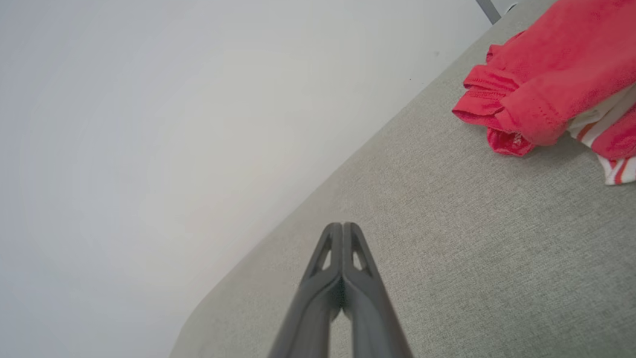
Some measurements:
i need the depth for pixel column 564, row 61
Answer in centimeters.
It's roughly 18.3 centimeters from the lens.
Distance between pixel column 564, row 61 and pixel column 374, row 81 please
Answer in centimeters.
Approximately 40.4 centimeters.
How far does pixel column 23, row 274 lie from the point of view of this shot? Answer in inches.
I'd say 27.7 inches.
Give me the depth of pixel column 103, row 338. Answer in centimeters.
Depth: 81.2 centimeters.
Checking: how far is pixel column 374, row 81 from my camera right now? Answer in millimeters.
That's 568 millimeters.
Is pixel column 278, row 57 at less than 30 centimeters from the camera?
nope
